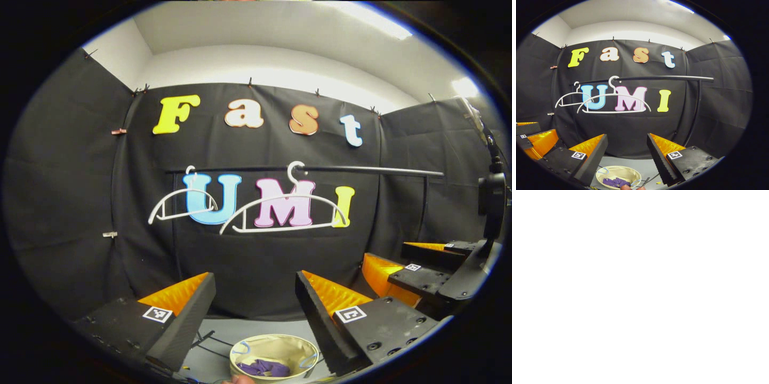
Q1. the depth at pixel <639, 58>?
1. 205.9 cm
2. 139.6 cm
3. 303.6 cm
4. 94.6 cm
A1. 4

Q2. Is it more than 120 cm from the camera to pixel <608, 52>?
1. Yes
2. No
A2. 2

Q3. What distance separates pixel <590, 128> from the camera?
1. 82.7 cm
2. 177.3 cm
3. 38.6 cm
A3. 1

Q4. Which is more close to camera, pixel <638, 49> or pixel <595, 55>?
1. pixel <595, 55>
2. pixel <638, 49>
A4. 1

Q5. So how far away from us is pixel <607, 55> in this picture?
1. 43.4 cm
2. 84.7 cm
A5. 2

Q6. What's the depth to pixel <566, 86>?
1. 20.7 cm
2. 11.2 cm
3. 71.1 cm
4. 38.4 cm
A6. 3

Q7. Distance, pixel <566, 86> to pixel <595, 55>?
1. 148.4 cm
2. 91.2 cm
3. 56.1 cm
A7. 3

